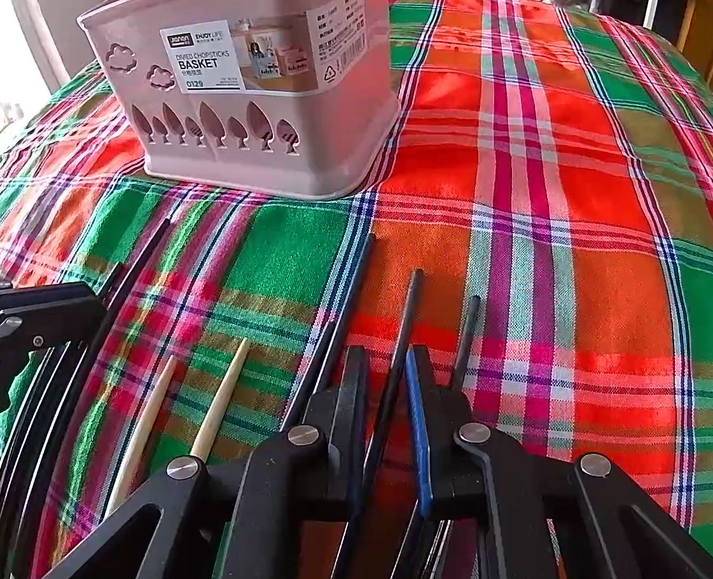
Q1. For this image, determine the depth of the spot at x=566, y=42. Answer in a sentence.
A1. From where the picture was taken, the spot at x=566, y=42 is about 26.4cm away.

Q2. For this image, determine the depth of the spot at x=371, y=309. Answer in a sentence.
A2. From where the picture was taken, the spot at x=371, y=309 is about 14.2cm away.

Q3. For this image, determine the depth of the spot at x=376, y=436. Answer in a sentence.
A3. From where the picture was taken, the spot at x=376, y=436 is about 11.7cm away.

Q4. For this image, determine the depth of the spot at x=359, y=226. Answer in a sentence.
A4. From where the picture was taken, the spot at x=359, y=226 is about 16.4cm away.

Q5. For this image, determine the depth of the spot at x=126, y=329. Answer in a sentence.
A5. From where the picture was taken, the spot at x=126, y=329 is about 15.0cm away.

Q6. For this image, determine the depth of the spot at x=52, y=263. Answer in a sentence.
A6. From where the picture was taken, the spot at x=52, y=263 is about 18.1cm away.

